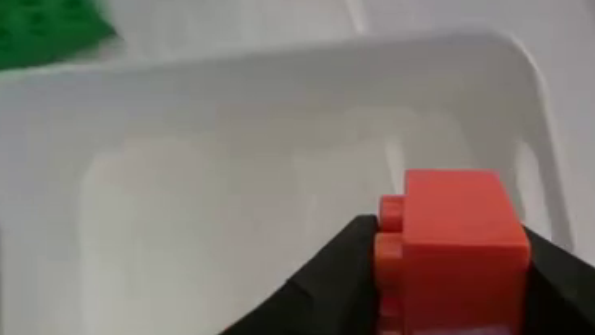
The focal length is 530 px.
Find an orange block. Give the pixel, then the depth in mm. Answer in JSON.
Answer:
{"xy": [451, 277], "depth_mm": 78}

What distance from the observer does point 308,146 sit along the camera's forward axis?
25.5cm

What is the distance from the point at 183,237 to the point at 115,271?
0.033 metres

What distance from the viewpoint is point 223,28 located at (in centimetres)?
27.0

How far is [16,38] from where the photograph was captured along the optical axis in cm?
25.5

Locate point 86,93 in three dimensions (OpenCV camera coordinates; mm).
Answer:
(-76, -28, 206)

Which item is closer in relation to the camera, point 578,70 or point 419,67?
point 419,67

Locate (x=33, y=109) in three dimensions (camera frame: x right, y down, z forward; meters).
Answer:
(-0.093, -0.021, 0.203)

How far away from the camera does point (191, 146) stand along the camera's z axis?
261 mm

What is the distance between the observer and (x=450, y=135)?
0.249 m

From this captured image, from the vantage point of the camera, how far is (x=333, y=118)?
0.257m

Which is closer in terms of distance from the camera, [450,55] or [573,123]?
[450,55]

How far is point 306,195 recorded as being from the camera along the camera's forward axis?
0.250 m

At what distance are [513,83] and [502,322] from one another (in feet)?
0.429

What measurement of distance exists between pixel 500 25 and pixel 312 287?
0.754ft

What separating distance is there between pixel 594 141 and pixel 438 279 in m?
0.211

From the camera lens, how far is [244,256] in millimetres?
248
